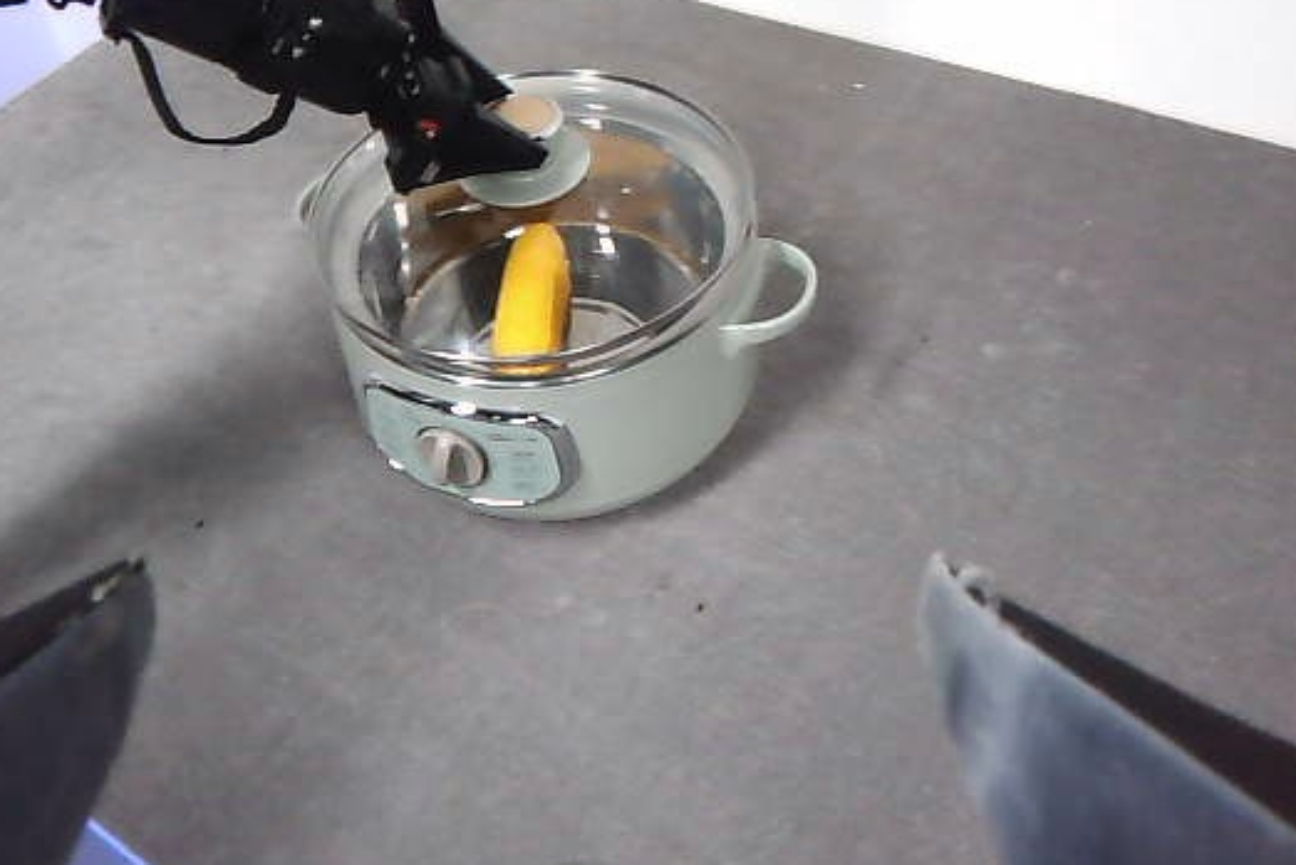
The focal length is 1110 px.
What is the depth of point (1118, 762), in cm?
9.7
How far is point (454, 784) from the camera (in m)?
0.548
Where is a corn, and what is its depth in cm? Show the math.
Location: (534, 293)
Endpoints: (501, 286), (571, 297)
Size in pixels = √((571 - 501)² + (297 - 286)²) = 71 px
Real size ≈ 4.2 cm
Depth = focal length × real size / size in pixels = 1110 × 4.2 / 71 = 65.7 cm
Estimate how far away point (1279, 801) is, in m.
0.083
